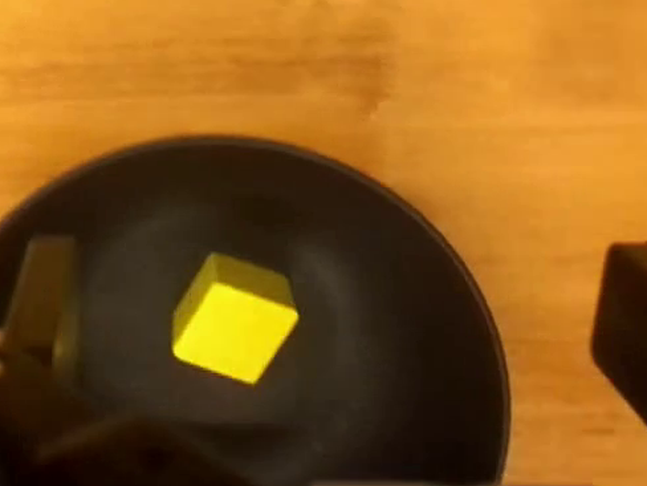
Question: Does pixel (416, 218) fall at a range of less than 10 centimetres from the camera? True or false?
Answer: false

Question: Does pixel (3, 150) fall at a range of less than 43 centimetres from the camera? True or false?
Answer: true

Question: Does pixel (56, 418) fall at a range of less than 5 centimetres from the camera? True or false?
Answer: false

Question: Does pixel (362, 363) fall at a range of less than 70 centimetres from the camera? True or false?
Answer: true

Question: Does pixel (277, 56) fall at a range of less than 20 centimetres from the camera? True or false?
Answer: false

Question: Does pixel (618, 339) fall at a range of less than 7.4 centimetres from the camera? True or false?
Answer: false

